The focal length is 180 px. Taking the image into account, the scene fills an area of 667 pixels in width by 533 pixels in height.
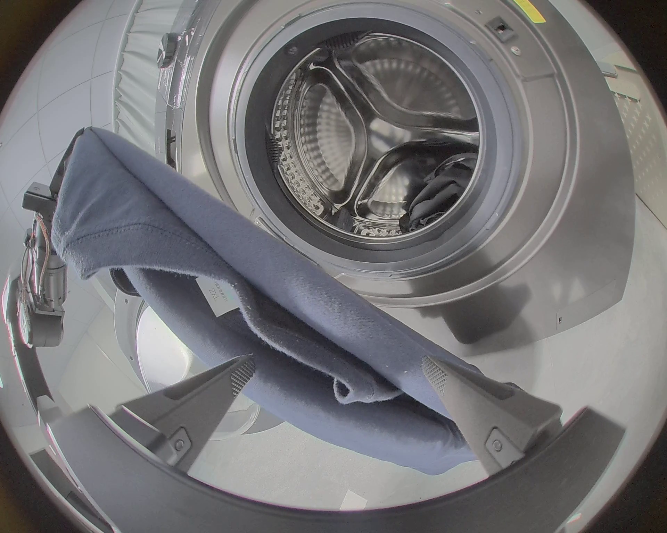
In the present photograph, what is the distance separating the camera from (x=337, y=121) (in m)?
0.38

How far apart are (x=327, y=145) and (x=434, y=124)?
27.6 cm

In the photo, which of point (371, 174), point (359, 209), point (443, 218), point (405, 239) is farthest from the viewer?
point (359, 209)

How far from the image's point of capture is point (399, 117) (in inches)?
12.32

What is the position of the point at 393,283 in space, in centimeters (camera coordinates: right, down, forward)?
(9.1, 2.7, 27.0)

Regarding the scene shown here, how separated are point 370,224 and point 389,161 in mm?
198

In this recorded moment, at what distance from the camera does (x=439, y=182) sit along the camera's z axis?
10.47 inches

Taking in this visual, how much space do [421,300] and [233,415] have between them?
0.43 metres

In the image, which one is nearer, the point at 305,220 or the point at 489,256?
the point at 489,256

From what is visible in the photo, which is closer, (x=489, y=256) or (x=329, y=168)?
(x=489, y=256)

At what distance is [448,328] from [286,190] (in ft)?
1.26

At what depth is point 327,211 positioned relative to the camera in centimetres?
54.4

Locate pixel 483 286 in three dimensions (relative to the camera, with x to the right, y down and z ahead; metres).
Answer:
(0.201, 0.028, 0.200)

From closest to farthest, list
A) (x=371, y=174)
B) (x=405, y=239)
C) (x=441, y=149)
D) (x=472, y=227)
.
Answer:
(x=472, y=227), (x=405, y=239), (x=441, y=149), (x=371, y=174)

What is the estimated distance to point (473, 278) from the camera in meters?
0.20

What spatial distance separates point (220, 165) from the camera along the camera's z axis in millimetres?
234

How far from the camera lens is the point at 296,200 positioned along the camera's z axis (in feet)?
1.03

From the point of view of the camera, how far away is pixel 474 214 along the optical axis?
158 mm

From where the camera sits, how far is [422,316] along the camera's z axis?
0.949ft

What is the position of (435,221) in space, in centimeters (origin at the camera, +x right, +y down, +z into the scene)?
(15.5, -6.9, 25.0)

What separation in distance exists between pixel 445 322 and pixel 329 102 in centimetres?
55.1

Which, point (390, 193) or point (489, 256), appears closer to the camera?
point (489, 256)

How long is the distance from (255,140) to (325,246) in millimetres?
192
